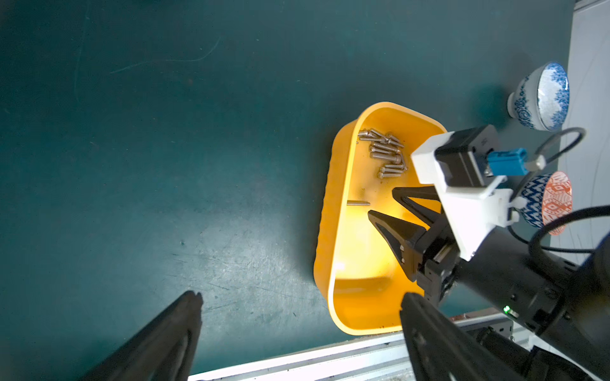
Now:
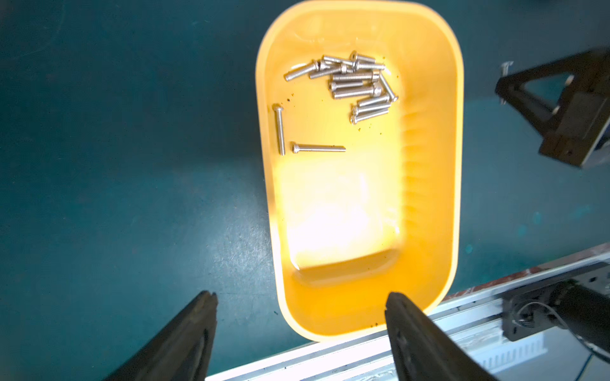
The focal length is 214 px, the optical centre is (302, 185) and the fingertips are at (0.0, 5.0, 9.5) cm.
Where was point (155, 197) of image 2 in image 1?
[233, 192]
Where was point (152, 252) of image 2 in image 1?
[214, 238]
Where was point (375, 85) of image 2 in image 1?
[397, 156]
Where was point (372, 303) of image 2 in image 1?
[375, 312]
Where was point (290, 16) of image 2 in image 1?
[378, 107]
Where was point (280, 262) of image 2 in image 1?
[332, 269]
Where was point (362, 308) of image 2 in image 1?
[370, 314]
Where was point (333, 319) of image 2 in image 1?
[355, 318]
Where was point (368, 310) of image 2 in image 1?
[374, 317]
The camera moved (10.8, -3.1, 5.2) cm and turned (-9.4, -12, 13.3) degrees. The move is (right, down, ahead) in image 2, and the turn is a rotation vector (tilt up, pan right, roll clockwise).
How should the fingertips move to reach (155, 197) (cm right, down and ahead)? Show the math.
Same point in image 1: (233, 192)
Lens distortion: small
Without the rotation = (233, 192) rotated by (9.4, 12, -13.3) degrees = (279, 167)
Disparity in x = 279 − 155 = 124 px
Pixels from centre = 279 − 302 = -23 px
Depth = (focal length × move right − pixels from centre × move ahead) / disparity = (214 × 10.8 − (-23) × 5.2) / 124 = (2311.2 − (-119.6)) / 124 = 2430.8 / 124 = 19.6 cm
Right of the camera = (x − centre x) × depth / focal length = (155 − 302) × 19.6 / 214 = -13.5 cm
Down from the camera = (y − centre y) × depth / focal length = (197 − 185) × 19.6 / 214 = 1.1 cm
From the fingertips = (right, down, depth) − fingertips = (-13.5, 1.1, 19.6) − (0.0, 5.0, 9.5) = (-13.5, -3.9, 10.1) cm
Would closing now pinch that exact spot? no
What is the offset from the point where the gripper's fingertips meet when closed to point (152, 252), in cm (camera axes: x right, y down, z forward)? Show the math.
Same point in image 1: (214, 238)
Lens distortion: small
Without the rotation = (214, 238) rotated by (9.4, 12, -13.3) degrees = (274, 212)
Disparity in x = 274 − 152 = 122 px
Pixels from centre = 274 − 302 = -28 px
Depth = (focal length × move right − pixels from centre × move ahead) / disparity = (214 × 10.8 − (-28) × 5.2) / 122 = (2311.2 − (-145.6)) / 122 = 2456.8 / 122 = 20.1 cm
Right of the camera ≈ -14.1 cm
Down from the camera ≈ 6.0 cm
From the fingertips = (right, down, depth) − fingertips = (-14.1, 6.0, 20.1) − (0.0, 5.0, 9.5) = (-14.1, 1.0, 10.6) cm
Would closing now pinch that exact spot? no
